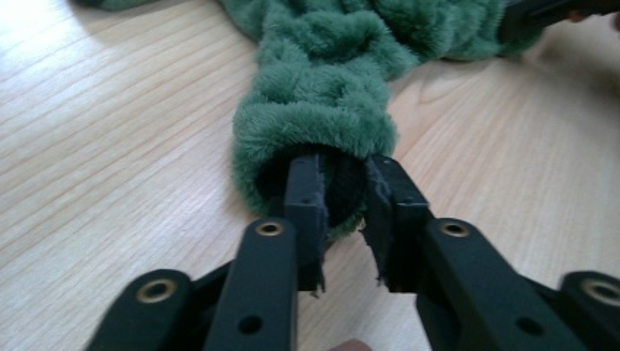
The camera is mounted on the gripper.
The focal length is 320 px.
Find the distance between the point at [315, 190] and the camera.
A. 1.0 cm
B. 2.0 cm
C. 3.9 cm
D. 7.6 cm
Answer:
D
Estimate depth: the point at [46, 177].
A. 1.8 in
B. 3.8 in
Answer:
B
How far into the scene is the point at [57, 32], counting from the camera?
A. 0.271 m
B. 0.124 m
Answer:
B
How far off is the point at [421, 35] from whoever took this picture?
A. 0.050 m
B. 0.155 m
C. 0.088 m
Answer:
B
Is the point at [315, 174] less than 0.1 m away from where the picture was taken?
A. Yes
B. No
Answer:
A
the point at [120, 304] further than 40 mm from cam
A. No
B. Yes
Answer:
B
